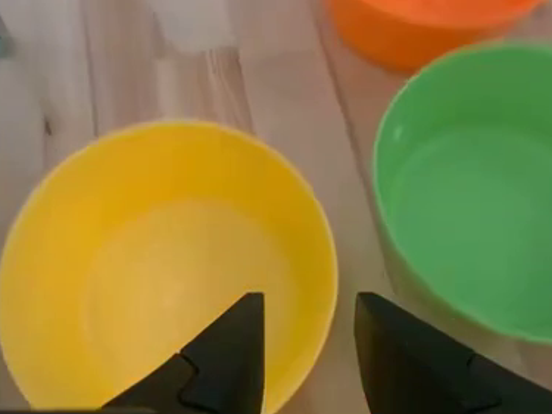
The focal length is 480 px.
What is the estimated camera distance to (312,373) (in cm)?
19.4

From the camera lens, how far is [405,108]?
201 millimetres

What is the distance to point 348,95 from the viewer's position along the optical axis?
0.245m

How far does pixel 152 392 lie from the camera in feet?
0.200

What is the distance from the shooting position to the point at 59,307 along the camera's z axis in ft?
0.622

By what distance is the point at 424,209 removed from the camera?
214 mm

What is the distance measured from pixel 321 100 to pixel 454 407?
0.655 ft

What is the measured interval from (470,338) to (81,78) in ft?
0.749

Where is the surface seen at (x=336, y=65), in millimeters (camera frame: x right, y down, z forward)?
(31, -73, 252)

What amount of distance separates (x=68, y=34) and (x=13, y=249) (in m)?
0.146

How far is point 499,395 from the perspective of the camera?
6.1 cm

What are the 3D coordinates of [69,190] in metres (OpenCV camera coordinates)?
(-0.081, -0.006, 0.188)

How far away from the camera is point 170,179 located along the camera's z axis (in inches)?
8.08

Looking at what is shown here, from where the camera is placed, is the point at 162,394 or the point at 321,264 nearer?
the point at 162,394

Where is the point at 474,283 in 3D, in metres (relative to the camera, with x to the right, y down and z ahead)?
(0.084, 0.032, 0.200)

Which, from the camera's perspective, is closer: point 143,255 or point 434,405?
point 434,405

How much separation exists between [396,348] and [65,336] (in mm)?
154

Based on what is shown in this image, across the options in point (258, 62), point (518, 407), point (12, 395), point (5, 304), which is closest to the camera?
point (518, 407)

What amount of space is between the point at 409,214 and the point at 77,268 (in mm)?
146

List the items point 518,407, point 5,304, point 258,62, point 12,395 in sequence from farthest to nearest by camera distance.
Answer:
point 258,62 → point 12,395 → point 5,304 → point 518,407

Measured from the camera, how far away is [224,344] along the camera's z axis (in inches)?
3.05

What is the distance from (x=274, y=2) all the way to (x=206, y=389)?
249mm
